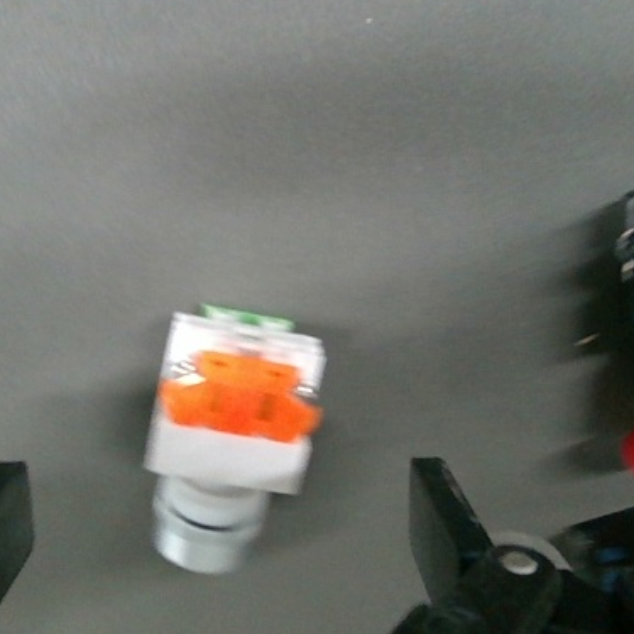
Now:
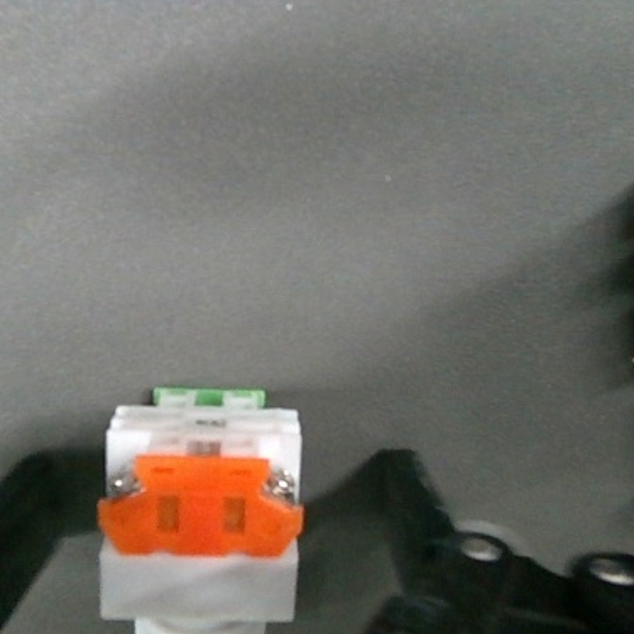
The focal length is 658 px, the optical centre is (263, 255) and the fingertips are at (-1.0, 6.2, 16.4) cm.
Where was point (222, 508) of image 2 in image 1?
[258, 399]
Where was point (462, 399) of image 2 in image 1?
[442, 352]
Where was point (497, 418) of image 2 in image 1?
[467, 371]
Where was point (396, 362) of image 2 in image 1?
[397, 315]
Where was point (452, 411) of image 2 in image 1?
[433, 360]
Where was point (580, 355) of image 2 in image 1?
[539, 333]
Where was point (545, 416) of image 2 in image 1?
[504, 375]
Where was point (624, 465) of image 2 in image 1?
[557, 424]
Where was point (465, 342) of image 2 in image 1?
[453, 308]
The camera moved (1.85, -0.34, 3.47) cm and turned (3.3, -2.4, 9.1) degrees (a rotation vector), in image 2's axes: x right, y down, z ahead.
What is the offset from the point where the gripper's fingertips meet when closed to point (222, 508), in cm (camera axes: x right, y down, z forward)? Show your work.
Match in image 1: (258, 399)
Lens distortion: small
Without the rotation = (258, 399) rotated by (-3.3, 2.4, -9.1) degrees = (312, 436)
Disparity in x = 312 - 222 = 90 px
Pixels from centre = 312 - 263 = 49 px
Depth = (focal length * move right - pixels from centre * move ahead) / disparity = (658 * 1.85 - 49 * 3.47) / 90 = (1217.3 - 170.03) / 90 = 1047.27 / 90 = 11.6 cm
Right of the camera = (x - centre x) * depth / focal length = (222 - 263) * 11.6 / 658 = -0.7 cm
Down from the camera = (y - centre y) * depth / focal length = (508 - 255) * 11.6 / 658 = 4.5 cm
From the fingertips = (right, down, depth) - fingertips = (-0.7, 4.5, 11.6) - (-1.0, 6.2, 16.4) = (0.3, -1.7, -4.8) cm
Would the fingertips close on that exact spot? no
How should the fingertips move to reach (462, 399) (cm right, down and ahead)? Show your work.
Match in image 1: (442, 352)
Lens distortion: small
Without the rotation = (442, 352) rotated by (-3.3, 2.4, -9.1) degrees = (490, 360)
Disparity in y = 360 - 399 = -39 px
Pixels from centre = 360 - 255 = 105 px
Depth = (focal length * move down - pixels from centre * move ahead) / disparity = (658 * (-0.34) - 105 * 3.47) / (-39) = (-223.72 - 364.35) / (-39) = -588.07 / (-39) = 15.1 cm
Right of the camera = (x - centre x) * depth / focal length = (462 - 263) * 15.1 / 658 = 4.6 cm
Down from the camera = (y - centre y) * depth / focal length = (399 - 255) * 15.1 / 658 = 3.3 cm
From the fingertips = (right, down, depth) - fingertips = (4.6, 3.3, 15.1) - (-1.0, 6.2, 16.4) = (5.6, -2.9, -1.3) cm
Would the fingertips close on that exact spot? no
